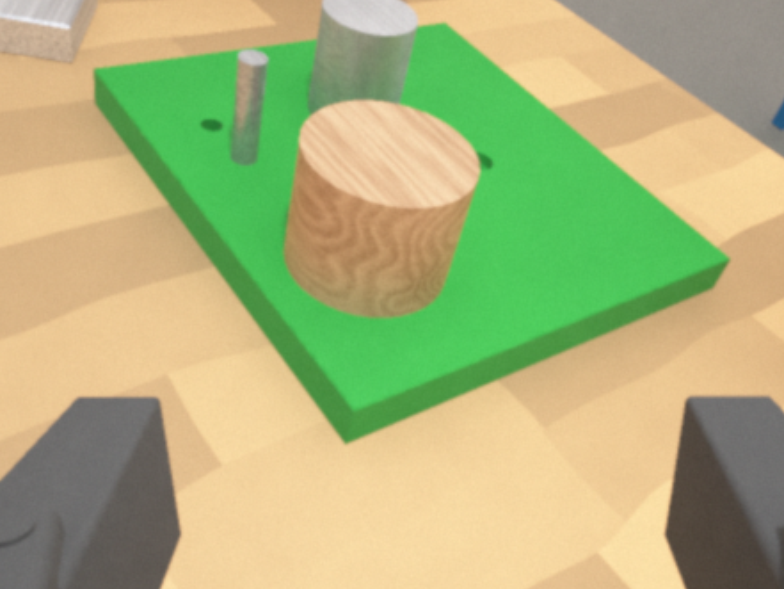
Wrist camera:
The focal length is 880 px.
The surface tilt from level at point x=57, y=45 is 90 degrees.
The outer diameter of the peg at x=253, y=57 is 0.8 centimeters.
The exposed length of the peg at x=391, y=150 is 3.7 centimeters.
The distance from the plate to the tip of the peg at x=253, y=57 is 3.4 centimeters.
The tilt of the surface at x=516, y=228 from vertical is 90 degrees.
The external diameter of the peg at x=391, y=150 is 4.7 centimeters.
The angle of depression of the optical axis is 41 degrees.
